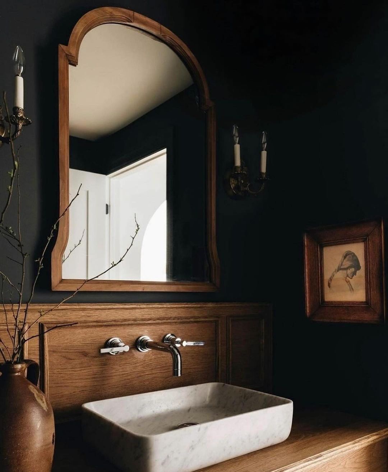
Give your best guess for how wide the mirror glass at (134, 162) is.
Answer:
0.43 m
Kindly provide the distance between the bare branch at (43, 255) and the mirror glass at (134, 162).
Answer:
0.47 m
Longest side of the mirror glass at (134, 162) — how long?
Answer:
0.81 m
